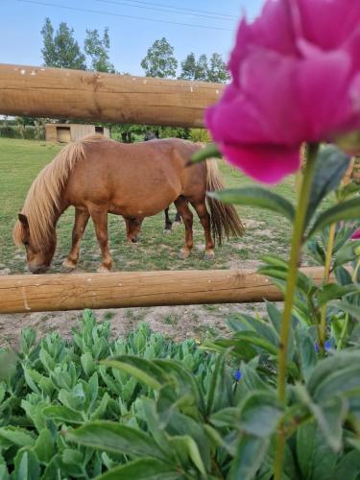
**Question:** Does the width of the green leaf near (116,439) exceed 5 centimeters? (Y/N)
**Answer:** N

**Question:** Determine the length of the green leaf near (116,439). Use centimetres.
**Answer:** 10.8 centimeters

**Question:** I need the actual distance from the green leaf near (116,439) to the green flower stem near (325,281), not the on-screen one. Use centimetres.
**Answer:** 29.7 centimeters

